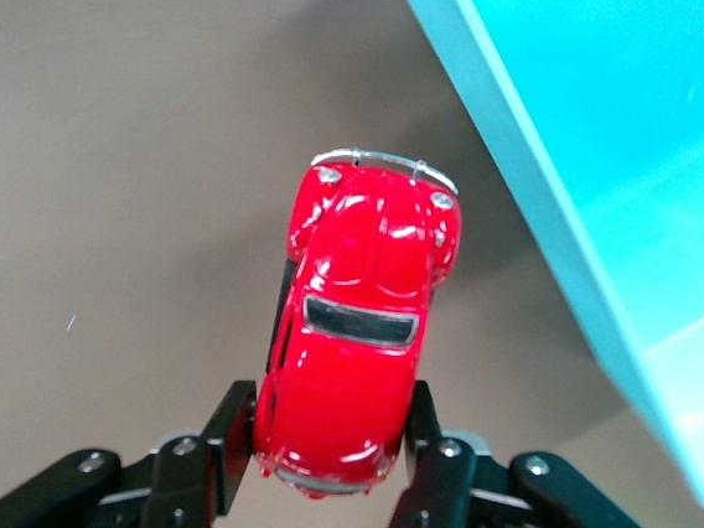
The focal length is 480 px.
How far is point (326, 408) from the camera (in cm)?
12.0
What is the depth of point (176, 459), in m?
0.11
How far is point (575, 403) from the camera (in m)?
0.33
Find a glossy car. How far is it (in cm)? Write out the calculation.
Position in the image: (373, 239)
Edge pixels: (278, 309), (421, 341)
Span in pixels = √((421 − 278)² + (341 − 309)²) = 147 px
Actual span ≈ 3.9 cm
Depth = focal length × actual span ÷ span in pixels = 480 × 3.9 ÷ 147 = 12.7 cm
